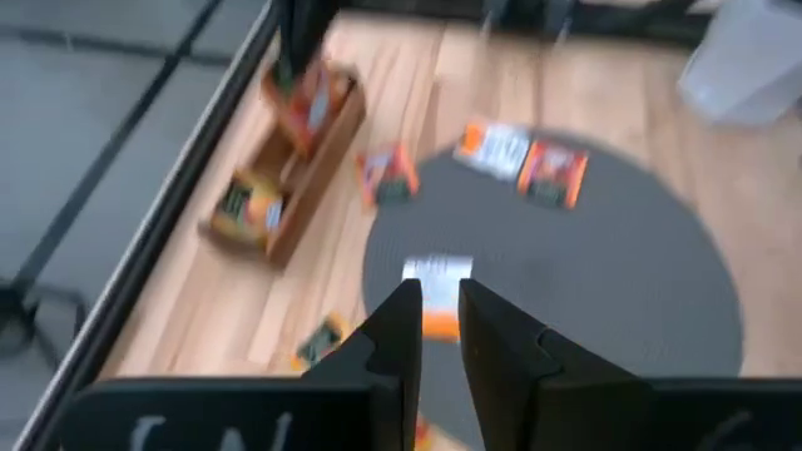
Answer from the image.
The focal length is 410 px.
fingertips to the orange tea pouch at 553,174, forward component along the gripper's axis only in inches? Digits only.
14.3
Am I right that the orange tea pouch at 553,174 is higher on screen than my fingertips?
yes
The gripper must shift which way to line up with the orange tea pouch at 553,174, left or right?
right
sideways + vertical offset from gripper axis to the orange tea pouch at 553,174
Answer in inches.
right: 6.3 / down: 1.7
